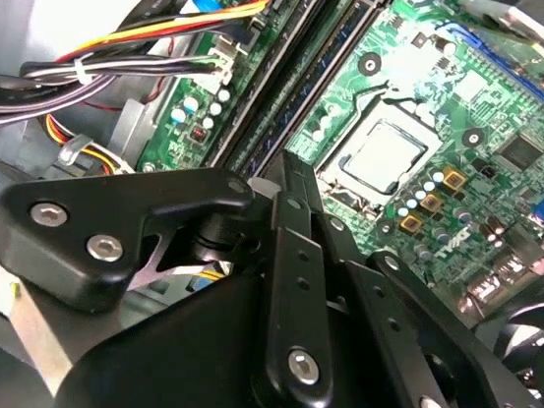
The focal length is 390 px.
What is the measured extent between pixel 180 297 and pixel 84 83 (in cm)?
19.8

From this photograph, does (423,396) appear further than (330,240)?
No

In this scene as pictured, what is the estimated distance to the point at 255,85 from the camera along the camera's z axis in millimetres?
190

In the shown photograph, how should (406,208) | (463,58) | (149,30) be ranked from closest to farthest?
(149,30) → (463,58) → (406,208)

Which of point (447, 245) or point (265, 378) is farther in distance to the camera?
point (447, 245)

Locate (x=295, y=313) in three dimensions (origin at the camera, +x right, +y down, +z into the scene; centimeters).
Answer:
(0.5, 2.1, 7.5)

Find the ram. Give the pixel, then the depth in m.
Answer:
[328,76], 0.200 m

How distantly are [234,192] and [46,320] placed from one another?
6.0 cm

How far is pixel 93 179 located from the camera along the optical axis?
8.9 cm

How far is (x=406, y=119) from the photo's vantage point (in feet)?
0.697

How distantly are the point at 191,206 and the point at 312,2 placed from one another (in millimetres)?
109

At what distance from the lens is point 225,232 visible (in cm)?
11.3

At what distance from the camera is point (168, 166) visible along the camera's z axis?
234 mm

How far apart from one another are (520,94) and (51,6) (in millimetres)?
256

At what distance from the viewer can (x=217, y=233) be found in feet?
0.370

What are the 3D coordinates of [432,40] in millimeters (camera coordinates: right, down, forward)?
(80, -81, 194)

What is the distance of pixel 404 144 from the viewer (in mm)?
219

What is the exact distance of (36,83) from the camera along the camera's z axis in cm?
15.0
